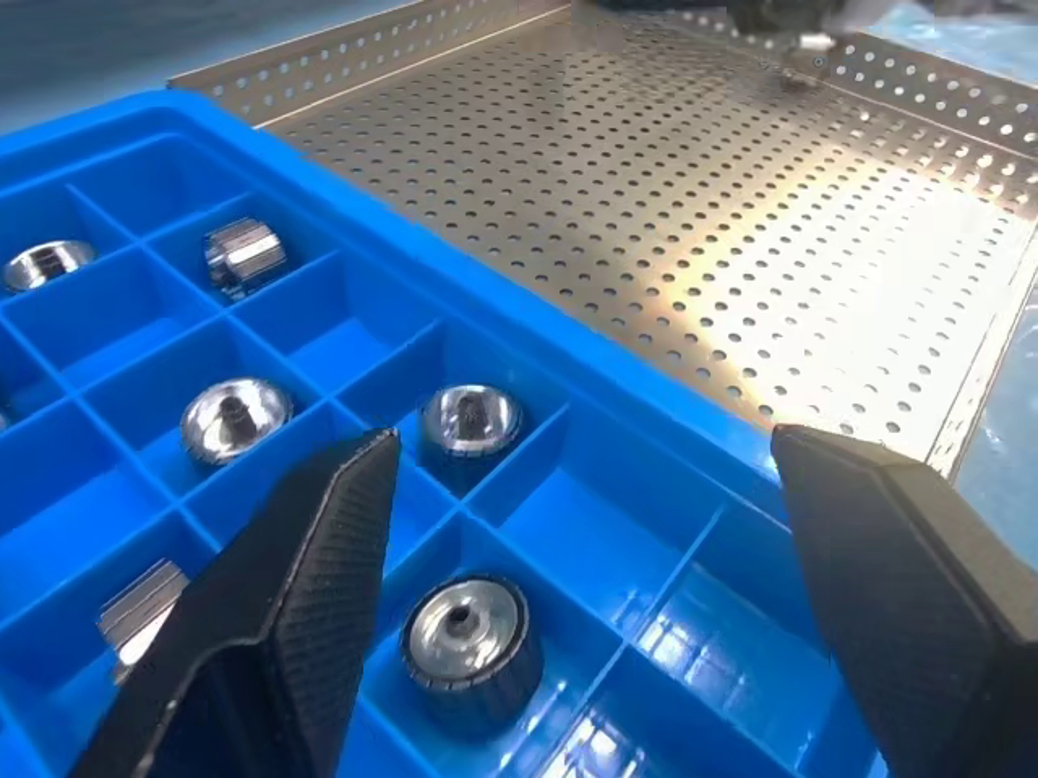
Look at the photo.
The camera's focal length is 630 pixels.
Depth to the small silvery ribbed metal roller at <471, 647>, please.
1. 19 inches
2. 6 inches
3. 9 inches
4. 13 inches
2

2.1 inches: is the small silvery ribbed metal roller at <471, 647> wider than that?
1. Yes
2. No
2

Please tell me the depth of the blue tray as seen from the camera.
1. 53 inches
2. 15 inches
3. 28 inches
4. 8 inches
4

